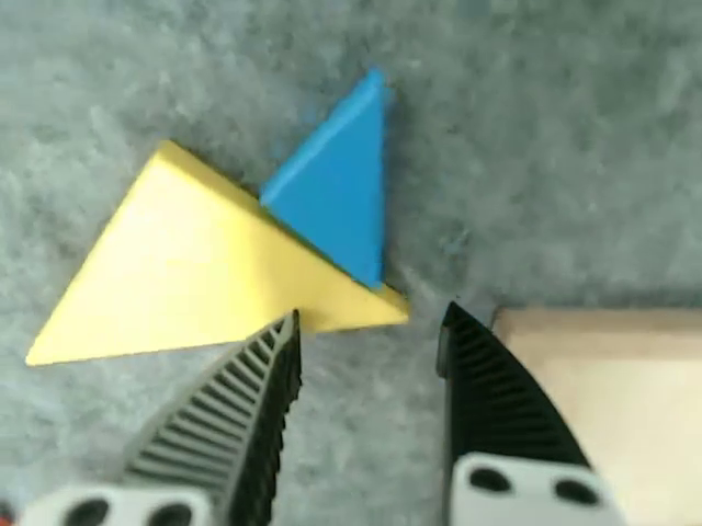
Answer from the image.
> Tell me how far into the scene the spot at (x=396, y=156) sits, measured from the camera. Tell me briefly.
In camera coordinates, the spot at (x=396, y=156) has a depth of 103 millimetres.
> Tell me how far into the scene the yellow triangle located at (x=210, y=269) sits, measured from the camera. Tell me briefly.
In camera coordinates, the yellow triangle located at (x=210, y=269) has a depth of 112 millimetres.
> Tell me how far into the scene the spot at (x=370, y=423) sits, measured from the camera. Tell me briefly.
In camera coordinates, the spot at (x=370, y=423) has a depth of 147 millimetres.
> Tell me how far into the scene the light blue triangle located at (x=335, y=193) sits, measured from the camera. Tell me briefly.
In camera coordinates, the light blue triangle located at (x=335, y=193) has a depth of 100 millimetres.
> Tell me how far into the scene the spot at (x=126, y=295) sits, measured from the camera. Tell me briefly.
In camera coordinates, the spot at (x=126, y=295) has a depth of 115 millimetres.
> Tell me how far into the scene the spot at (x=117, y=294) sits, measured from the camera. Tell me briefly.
In camera coordinates, the spot at (x=117, y=294) has a depth of 114 millimetres.
